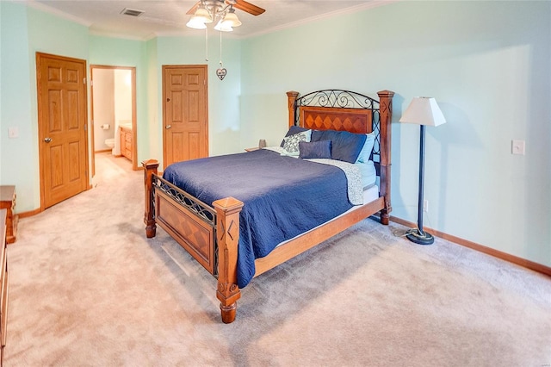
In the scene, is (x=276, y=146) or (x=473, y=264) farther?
(x=276, y=146)

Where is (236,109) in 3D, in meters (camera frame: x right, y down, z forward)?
(-0.74, -1.39, 6.51)

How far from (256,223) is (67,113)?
3889mm

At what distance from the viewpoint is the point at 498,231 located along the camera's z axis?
3.28 meters

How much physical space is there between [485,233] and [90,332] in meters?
3.48

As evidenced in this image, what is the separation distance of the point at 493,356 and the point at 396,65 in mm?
3022

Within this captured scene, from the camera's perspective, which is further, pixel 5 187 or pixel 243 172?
pixel 5 187

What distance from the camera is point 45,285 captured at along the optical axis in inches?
108

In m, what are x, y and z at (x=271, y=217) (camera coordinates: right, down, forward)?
(-0.03, 0.26, 2.66)

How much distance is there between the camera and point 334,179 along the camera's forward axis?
11.0 feet

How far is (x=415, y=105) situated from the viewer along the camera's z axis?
3.37 meters

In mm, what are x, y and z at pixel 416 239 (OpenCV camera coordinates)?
(1480, 584, 3629)

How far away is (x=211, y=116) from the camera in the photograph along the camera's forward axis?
630cm

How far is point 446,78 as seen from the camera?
349 cm

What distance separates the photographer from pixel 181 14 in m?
4.72

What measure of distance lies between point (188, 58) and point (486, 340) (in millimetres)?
5836

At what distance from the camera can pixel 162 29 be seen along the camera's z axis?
5785 millimetres

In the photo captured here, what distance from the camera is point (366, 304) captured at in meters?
2.56

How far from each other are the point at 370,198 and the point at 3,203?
3798mm

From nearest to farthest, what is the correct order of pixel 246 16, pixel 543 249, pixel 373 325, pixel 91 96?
pixel 373 325, pixel 543 249, pixel 246 16, pixel 91 96

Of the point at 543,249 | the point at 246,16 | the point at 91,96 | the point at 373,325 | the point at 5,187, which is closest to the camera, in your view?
the point at 373,325

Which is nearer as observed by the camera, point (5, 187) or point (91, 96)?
point (5, 187)

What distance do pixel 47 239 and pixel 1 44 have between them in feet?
7.62
